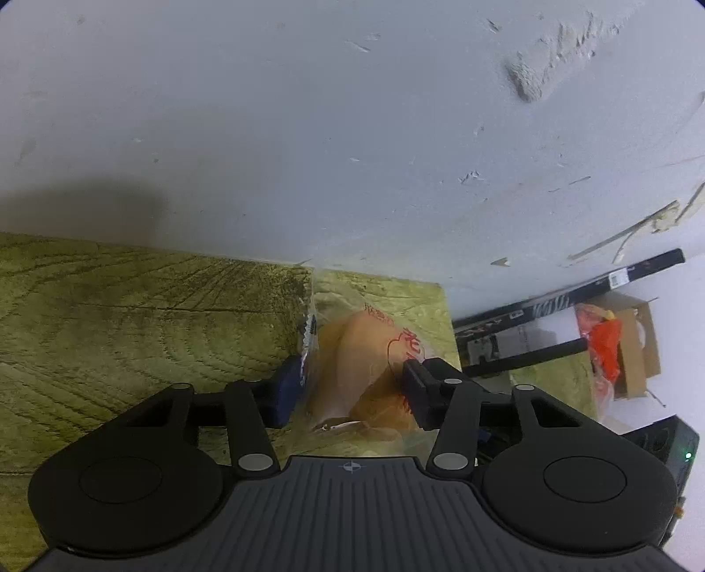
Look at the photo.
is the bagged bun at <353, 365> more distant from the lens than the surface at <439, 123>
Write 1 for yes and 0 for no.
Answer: 1
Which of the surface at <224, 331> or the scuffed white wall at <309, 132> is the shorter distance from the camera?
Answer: the scuffed white wall at <309, 132>
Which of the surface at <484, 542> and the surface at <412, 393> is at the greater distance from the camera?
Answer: the surface at <412, 393>
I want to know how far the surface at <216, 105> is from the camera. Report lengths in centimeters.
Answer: 6.4 cm
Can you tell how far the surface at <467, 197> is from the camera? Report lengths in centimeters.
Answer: 14.0 cm
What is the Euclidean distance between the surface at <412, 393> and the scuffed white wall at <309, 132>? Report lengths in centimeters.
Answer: 9.5 cm
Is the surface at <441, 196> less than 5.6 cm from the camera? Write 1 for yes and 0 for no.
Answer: 0
